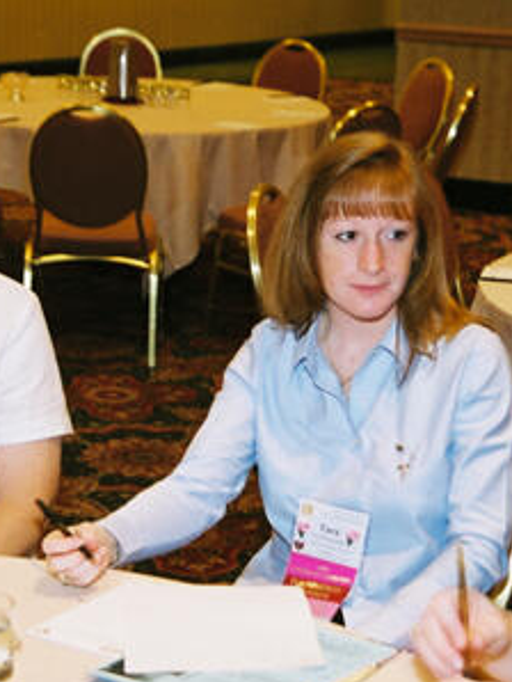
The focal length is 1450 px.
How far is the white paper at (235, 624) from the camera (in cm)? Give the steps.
Edges: (126, 634), (318, 630)
Physical size ≈ 24.6 cm
Size in the image = √((318 - 126)² + (634 - 630)²) = 192 px
Depth = focal length · physical size / size in the image = 1450 · 24.6 / 192 = 185.8 cm
